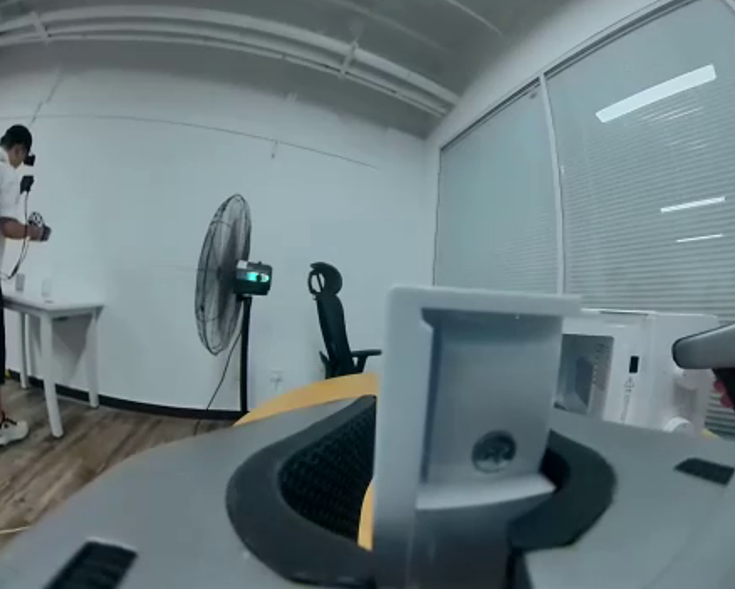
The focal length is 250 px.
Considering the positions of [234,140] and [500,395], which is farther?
[234,140]

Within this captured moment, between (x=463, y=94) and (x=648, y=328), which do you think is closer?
(x=648, y=328)

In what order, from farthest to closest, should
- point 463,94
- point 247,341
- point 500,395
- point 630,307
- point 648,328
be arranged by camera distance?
point 463,94 > point 247,341 > point 630,307 > point 648,328 > point 500,395

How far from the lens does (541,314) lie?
57 millimetres

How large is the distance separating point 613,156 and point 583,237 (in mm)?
391

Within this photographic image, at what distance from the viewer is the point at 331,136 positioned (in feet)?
6.348

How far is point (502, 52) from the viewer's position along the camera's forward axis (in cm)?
121.6

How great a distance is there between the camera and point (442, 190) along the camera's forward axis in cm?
189.5

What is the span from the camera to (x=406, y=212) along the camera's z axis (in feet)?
6.842

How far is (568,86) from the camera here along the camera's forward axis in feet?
2.657

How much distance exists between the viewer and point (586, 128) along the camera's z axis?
760 millimetres

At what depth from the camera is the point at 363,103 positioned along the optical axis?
201.6 cm

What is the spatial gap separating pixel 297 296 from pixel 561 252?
1662 millimetres

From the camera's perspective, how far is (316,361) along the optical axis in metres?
1.880

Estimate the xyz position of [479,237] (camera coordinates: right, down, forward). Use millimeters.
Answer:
(699, -359, 1467)

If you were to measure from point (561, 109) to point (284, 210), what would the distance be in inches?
74.86

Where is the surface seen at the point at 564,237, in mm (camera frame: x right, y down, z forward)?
(891, -252, 917)

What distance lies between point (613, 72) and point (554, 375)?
157.1 centimetres

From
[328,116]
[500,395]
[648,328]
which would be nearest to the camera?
[500,395]

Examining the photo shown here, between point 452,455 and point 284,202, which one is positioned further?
point 284,202

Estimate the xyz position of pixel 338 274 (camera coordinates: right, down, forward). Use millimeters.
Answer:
(-141, -94, 1216)

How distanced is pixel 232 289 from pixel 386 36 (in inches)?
100.31

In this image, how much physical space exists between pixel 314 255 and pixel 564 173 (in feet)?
5.494
